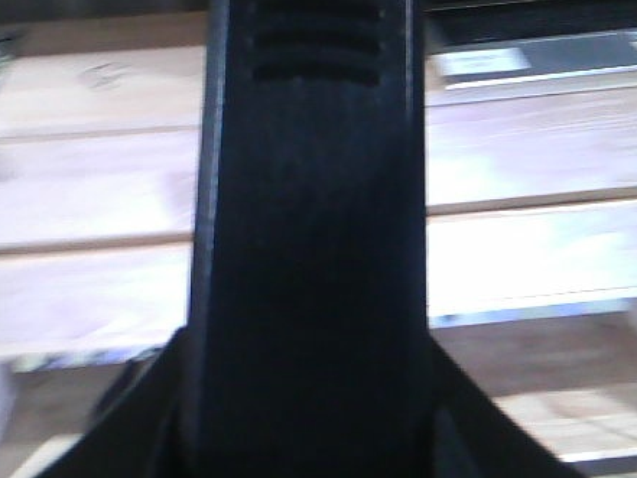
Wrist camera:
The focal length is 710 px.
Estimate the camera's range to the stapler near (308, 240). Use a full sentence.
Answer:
The z-distance from the camera to the stapler near (308, 240) is 9.4 centimeters.
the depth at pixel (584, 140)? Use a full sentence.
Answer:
From the lens, pixel (584, 140) is about 79.5 centimeters away.
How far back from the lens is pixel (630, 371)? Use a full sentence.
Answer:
Pixel (630, 371) has a depth from the camera of 106.1 centimeters.
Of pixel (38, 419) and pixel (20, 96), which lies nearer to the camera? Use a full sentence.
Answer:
Between pixel (38, 419) and pixel (20, 96), the one closer to the camera is pixel (20, 96).
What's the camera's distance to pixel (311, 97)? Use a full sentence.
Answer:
Pixel (311, 97) appears at a camera distance of 9.5 centimeters.
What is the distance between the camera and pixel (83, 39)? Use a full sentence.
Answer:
Along the camera's viewing axis, pixel (83, 39) is 86.9 centimeters out.
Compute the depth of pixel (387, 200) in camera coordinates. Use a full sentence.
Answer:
The distance from the camera to pixel (387, 200) comes out to 9.5 centimeters.
